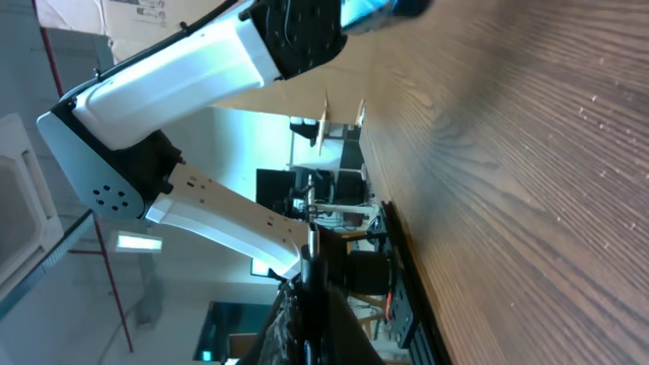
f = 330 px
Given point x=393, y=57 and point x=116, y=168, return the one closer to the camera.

point x=116, y=168

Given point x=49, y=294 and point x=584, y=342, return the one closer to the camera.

point x=584, y=342

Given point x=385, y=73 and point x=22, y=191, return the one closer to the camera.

point x=385, y=73

